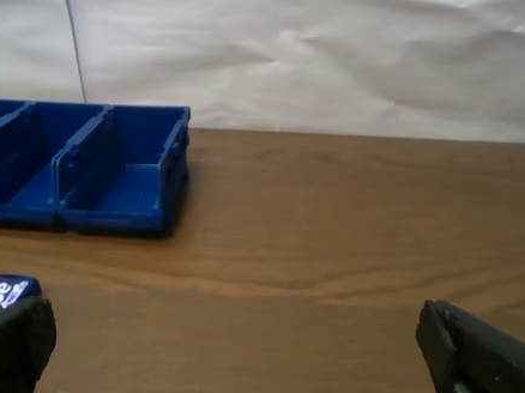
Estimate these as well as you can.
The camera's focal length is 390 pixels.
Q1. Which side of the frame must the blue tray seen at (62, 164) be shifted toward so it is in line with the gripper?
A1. right

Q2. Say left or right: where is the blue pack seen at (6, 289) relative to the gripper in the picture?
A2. left

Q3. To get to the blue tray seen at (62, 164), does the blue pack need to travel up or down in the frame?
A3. up

